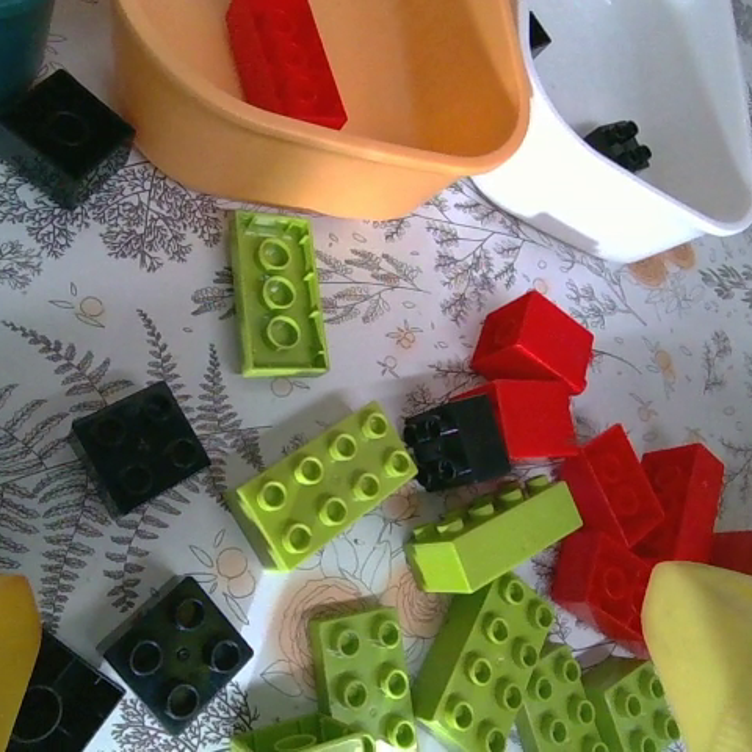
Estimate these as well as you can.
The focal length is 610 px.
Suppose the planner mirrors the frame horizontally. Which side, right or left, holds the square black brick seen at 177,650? right
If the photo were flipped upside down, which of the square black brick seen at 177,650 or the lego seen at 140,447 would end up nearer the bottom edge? the lego
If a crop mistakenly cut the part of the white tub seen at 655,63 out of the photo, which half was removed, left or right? right
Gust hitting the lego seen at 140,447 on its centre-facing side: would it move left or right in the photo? left
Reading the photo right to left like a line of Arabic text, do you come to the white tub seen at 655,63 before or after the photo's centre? before
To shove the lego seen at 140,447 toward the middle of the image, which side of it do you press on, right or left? left
